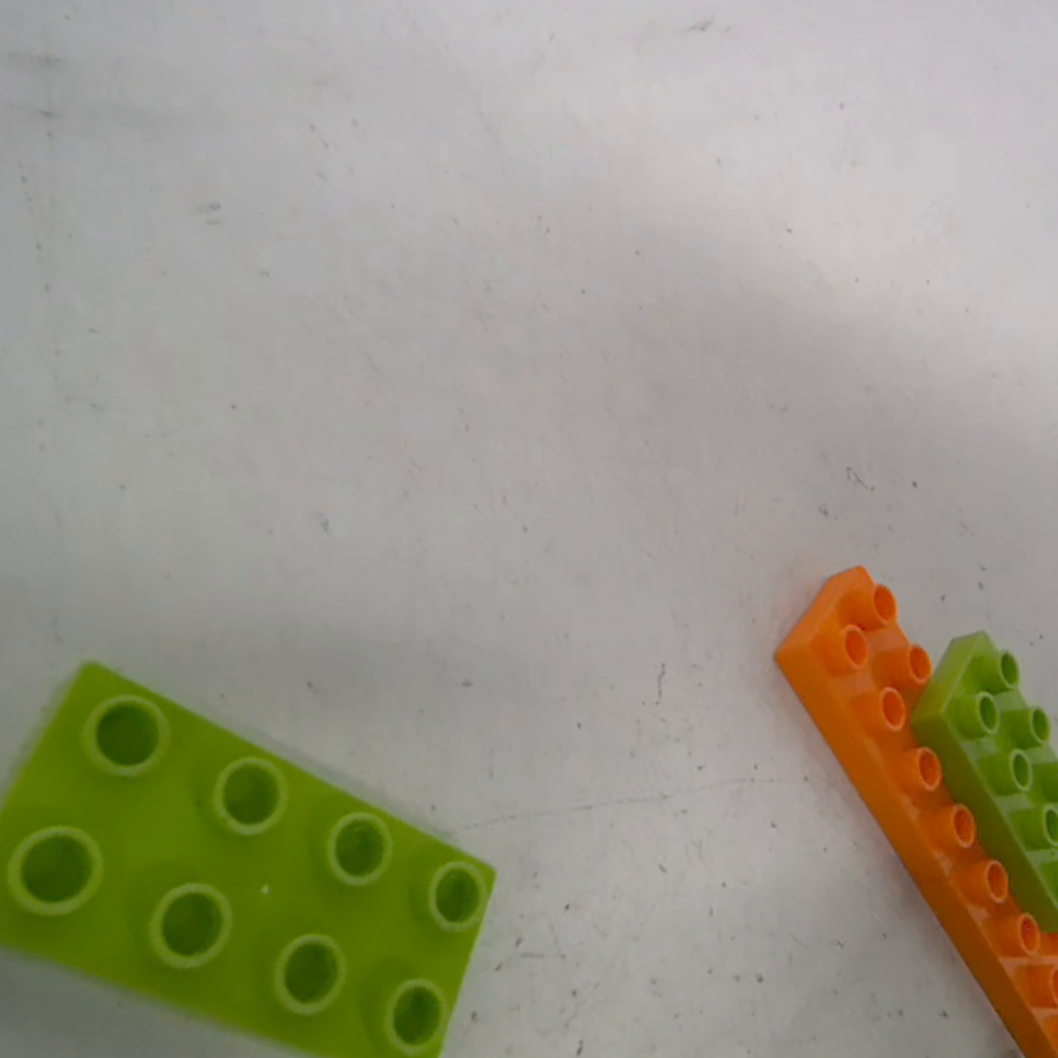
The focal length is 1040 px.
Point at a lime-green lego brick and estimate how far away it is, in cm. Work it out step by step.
Position in the image: (183, 868)
Endpoints: (9, 790), (470, 953)
Size in pixels = √((470 − 9)² + (953 − 790)²) = 489 px
Actual size ≈ 6.3 cm
Depth = focal length × actual size / size in pixels = 1040 × 6.3 / 489 = 13.4 cm
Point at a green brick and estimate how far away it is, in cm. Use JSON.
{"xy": [978, 726], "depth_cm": 23.5}
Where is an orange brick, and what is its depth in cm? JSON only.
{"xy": [854, 668], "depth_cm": 22.5}
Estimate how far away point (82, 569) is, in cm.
13.7
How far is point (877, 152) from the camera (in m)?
0.314
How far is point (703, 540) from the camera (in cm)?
22.2
